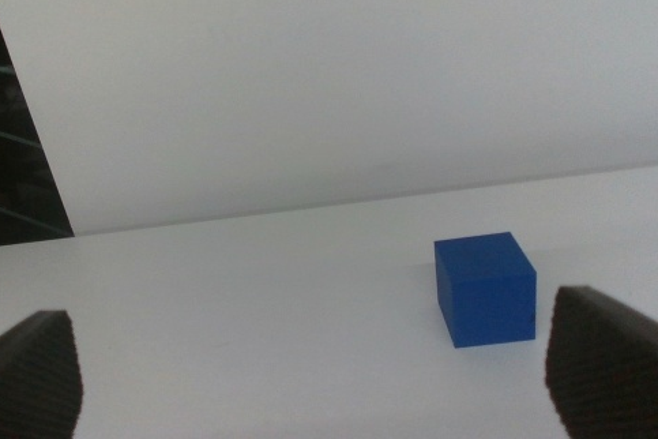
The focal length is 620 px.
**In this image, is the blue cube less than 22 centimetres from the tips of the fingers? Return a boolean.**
False

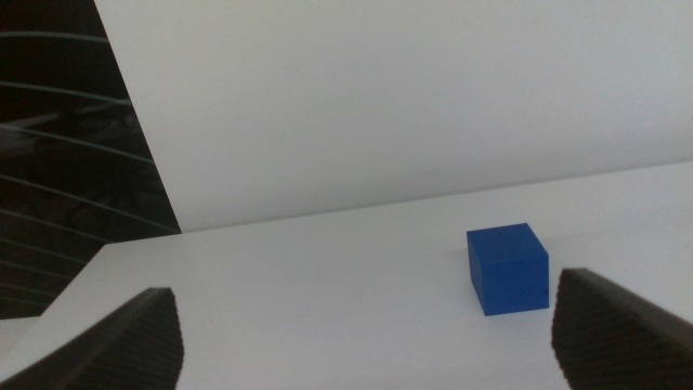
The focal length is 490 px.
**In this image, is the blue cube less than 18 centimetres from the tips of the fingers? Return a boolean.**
False

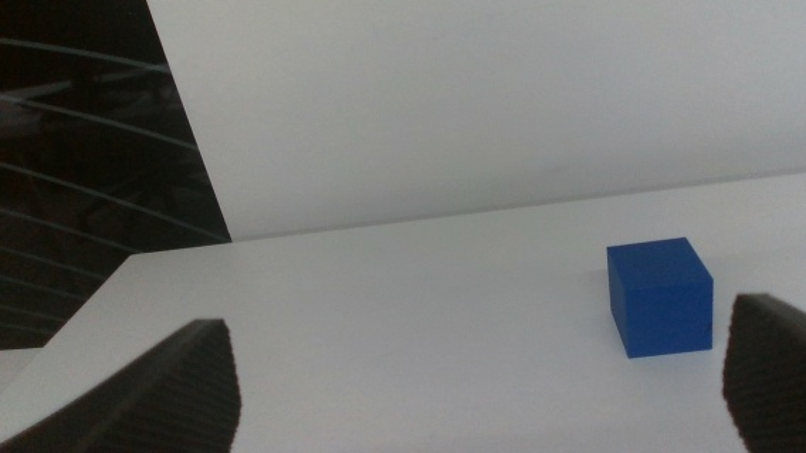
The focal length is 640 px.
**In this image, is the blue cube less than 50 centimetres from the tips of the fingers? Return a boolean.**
True

